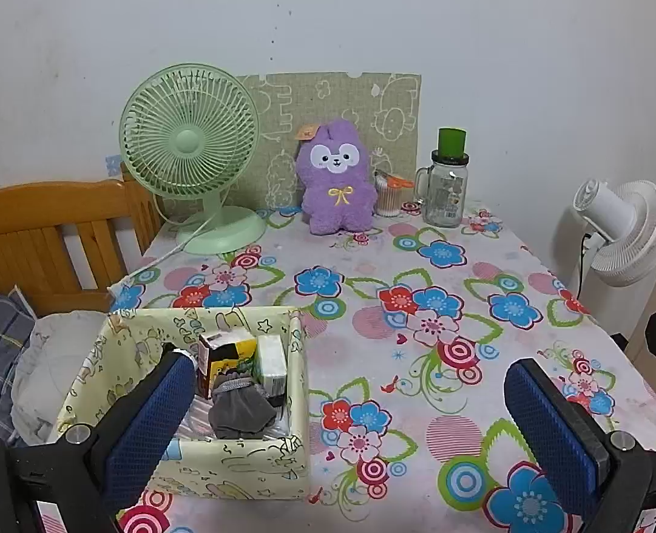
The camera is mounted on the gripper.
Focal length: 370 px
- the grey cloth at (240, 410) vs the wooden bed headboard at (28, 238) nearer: the grey cloth
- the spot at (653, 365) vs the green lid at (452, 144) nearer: the green lid at (452, 144)
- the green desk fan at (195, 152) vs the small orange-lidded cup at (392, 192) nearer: the green desk fan
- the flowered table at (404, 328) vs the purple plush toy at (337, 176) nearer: the flowered table
